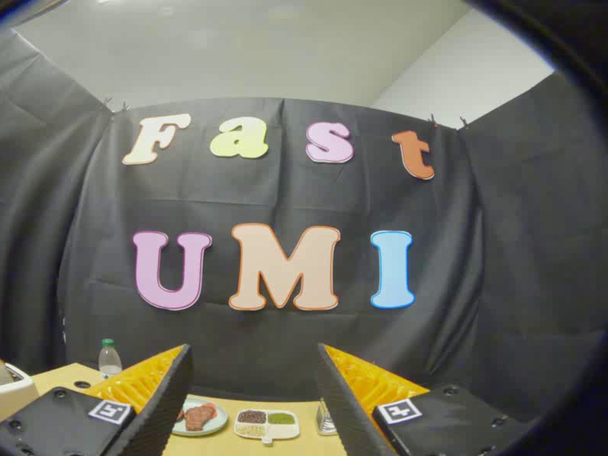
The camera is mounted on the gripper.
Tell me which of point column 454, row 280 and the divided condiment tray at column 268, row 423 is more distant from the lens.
point column 454, row 280

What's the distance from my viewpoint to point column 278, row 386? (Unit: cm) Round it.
66

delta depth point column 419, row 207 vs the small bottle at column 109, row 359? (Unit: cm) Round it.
54

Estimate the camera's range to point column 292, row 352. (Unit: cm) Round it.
71

